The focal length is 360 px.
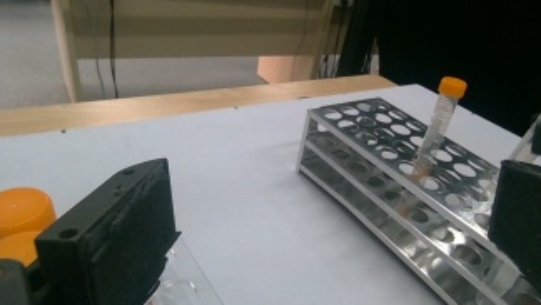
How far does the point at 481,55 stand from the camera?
1.148 m

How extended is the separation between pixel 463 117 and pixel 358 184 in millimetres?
380

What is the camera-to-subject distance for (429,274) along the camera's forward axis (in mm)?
261

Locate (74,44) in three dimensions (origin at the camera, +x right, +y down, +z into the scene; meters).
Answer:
(-0.733, -0.406, 1.423)

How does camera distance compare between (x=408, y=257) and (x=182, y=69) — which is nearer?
(x=408, y=257)

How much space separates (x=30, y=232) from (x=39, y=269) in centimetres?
6.2

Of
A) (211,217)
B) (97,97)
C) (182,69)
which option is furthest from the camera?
(182,69)

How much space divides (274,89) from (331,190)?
309 millimetres

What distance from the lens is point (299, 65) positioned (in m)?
1.923

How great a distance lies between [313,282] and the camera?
0.261m

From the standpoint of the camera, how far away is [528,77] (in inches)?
40.53

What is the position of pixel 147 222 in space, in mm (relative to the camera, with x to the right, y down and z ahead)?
(-27, 16, 81)

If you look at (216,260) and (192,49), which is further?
(192,49)

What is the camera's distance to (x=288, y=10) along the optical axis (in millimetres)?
1700

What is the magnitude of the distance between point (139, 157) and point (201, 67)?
215.7cm

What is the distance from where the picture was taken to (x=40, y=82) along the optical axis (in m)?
1.993

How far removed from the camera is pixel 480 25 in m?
1.141

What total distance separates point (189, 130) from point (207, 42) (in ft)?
4.256

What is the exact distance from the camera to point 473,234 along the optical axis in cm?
22.3

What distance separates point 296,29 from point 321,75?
295mm

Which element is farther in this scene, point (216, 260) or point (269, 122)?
point (269, 122)

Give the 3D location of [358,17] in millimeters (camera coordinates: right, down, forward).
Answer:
(366, -561, 1510)

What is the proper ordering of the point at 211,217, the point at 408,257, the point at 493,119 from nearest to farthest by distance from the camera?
the point at 408,257
the point at 211,217
the point at 493,119
